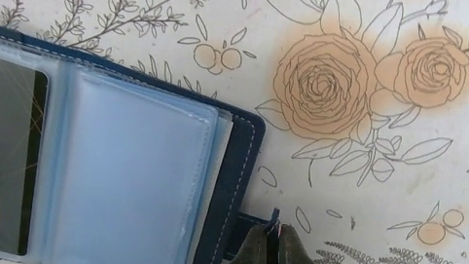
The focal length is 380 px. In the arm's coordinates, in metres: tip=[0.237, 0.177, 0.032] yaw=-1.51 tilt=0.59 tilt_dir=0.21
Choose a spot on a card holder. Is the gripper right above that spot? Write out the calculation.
Card holder: at (144, 167)
Going straight down, the gripper lands at: (278, 218)
Offset right in the image ≈ -0.053 m
Offset up in the image ≈ 0.025 m
Image right, in the arm's axes = (cos(yaw), sin(yaw)) = (cos(-1.51), sin(-1.51)) = (0.061, -0.998)
Image up, in the arm's axes = (-sin(yaw), cos(yaw)) = (0.998, 0.061)
Move = offset right × image right + offset up × image up = -0.053 × (0.061, -0.998) + 0.025 × (0.998, 0.061) = (0.022, 0.054) m
Target = tip + move = (0.237, 0.177) + (0.022, 0.054) = (0.259, 0.231) m
Length of the move = √(0.022² + 0.054²) = 0.058 m
Lined up (within 0.02 m)? 0.058 ≥ 0.02, so no
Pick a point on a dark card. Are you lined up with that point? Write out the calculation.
Dark card: at (6, 93)
Going straight down, the gripper lands at: (278, 218)
Offset right in the image ≈ -0.106 m
Offset up in the image ≈ 0.054 m
Image right, in the arm's axes = (cos(yaw), sin(yaw)) = (cos(-1.51), sin(-1.51)) = (0.061, -0.998)
Image up, in the arm's axes = (-sin(yaw), cos(yaw)) = (0.998, 0.061)
Move = offset right × image right + offset up × image up = -0.106 × (0.061, -0.998) + 0.054 × (0.998, 0.061) = (0.047, 0.109) m
Target = tip + move = (0.237, 0.177) + (0.047, 0.109) = (0.284, 0.286) m
Length of the move = √(0.047² + 0.109²) = 0.119 m
Lined up (within 0.02 m)? 0.119 ≥ 0.02, so no
